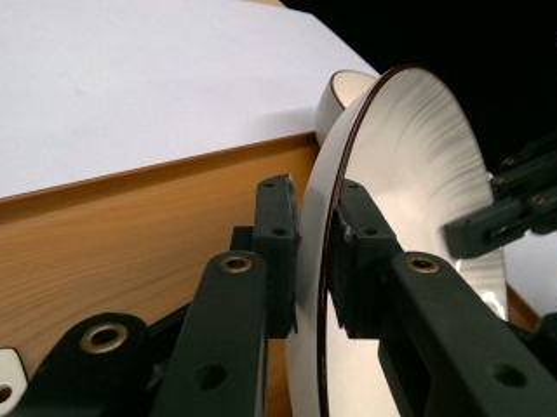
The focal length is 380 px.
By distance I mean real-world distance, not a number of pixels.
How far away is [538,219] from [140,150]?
0.784ft

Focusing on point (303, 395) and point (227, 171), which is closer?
point (303, 395)

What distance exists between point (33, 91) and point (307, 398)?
10.24 inches

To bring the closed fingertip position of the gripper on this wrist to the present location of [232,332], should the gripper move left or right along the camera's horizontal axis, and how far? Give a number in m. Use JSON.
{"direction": "left", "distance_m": 0.018}

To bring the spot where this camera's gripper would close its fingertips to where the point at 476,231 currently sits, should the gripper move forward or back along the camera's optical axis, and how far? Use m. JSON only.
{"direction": "forward", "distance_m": 0.082}

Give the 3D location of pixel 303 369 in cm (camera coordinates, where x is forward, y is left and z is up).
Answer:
(8.9, -0.6, -3.8)

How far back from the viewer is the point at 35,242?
182 millimetres

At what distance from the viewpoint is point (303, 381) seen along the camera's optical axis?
0.293 ft

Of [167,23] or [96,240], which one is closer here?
[96,240]

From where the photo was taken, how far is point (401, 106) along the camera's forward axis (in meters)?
0.173

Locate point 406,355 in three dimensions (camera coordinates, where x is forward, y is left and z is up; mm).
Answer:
(72, -25, -28)

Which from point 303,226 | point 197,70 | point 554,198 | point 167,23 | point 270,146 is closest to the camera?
point 303,226

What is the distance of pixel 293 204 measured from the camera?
0.101m

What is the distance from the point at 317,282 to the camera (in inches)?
3.47

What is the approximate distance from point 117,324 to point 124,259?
0.145 metres

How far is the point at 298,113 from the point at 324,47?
20.0 centimetres

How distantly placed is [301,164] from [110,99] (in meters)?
0.153

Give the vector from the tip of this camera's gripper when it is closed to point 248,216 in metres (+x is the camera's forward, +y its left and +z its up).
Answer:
(0.139, 0.031, 0.002)

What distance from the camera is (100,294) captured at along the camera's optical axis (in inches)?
7.05

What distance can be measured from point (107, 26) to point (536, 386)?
14.95 inches

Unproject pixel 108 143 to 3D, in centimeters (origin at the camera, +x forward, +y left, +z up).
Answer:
(24.6, 11.0, 4.2)

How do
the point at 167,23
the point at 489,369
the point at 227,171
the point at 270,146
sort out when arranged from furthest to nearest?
the point at 167,23 > the point at 270,146 > the point at 227,171 > the point at 489,369

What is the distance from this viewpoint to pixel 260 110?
0.348 meters

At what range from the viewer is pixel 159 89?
30.4 centimetres

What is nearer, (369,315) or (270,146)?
(369,315)

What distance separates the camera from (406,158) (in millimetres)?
193

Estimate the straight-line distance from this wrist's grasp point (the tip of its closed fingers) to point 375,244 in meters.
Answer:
0.035
